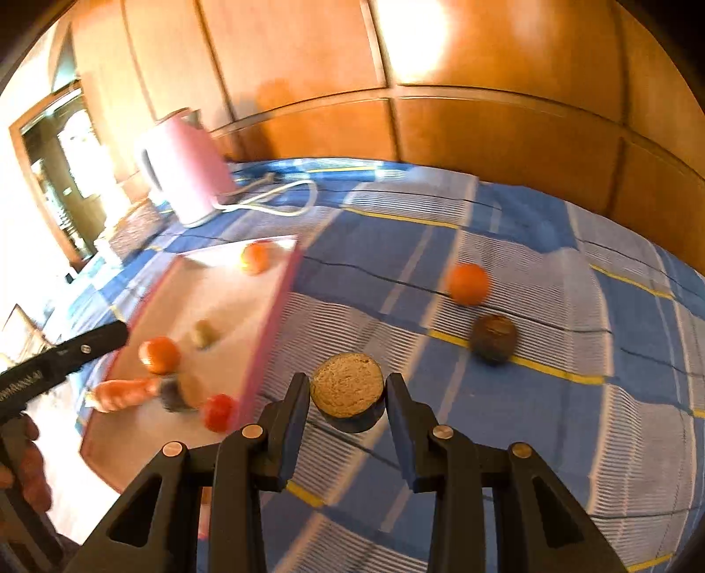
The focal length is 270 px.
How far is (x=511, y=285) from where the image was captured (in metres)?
0.228

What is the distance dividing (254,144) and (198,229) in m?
0.245

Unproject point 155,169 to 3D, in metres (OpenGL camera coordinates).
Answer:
(-0.385, 0.277, -0.393)

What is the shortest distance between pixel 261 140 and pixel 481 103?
0.457m

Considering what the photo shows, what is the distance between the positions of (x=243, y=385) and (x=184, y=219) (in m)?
0.459

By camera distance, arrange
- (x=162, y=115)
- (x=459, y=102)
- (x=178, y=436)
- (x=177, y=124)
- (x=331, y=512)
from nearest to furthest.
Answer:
(x=331, y=512)
(x=178, y=436)
(x=459, y=102)
(x=177, y=124)
(x=162, y=115)

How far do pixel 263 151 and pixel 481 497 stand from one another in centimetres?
66.0

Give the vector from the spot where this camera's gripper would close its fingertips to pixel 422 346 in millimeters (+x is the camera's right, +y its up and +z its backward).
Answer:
(59, 6, -79)

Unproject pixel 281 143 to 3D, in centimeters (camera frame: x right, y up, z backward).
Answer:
(-13.9, 34.9, -49.1)

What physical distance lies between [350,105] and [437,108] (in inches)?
5.99

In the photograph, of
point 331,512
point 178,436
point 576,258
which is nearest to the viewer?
point 331,512

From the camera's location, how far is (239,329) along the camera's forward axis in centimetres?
24.7

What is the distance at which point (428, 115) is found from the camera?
0.337 metres

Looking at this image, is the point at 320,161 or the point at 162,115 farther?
the point at 162,115

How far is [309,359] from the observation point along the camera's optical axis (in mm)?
215

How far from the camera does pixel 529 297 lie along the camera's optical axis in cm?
21.5

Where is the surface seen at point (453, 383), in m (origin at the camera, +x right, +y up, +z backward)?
(0.078, -0.055, -0.181)

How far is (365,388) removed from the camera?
114mm

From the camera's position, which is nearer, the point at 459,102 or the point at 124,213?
the point at 459,102

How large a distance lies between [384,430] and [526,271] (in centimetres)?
21.3

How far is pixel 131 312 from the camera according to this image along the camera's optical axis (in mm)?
318

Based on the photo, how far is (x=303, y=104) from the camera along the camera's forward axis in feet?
1.332

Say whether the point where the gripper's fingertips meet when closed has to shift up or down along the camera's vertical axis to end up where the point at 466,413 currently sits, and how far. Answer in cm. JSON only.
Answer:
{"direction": "down", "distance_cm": 3.6}

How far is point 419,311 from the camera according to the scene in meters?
0.232

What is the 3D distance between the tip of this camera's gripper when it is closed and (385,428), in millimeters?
62

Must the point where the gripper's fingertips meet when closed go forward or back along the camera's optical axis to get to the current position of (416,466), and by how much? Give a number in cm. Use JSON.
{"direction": "back", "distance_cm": 6.3}
